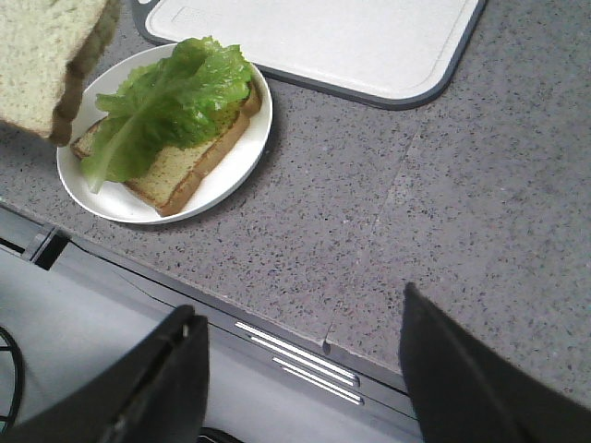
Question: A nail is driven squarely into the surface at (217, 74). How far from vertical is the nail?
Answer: 6 deg.

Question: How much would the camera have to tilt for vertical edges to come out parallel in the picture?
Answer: 62 deg.

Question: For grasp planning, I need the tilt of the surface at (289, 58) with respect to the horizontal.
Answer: 1 deg.

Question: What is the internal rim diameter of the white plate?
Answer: 0.176 metres.

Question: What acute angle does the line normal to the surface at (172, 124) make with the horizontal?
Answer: 34 deg.

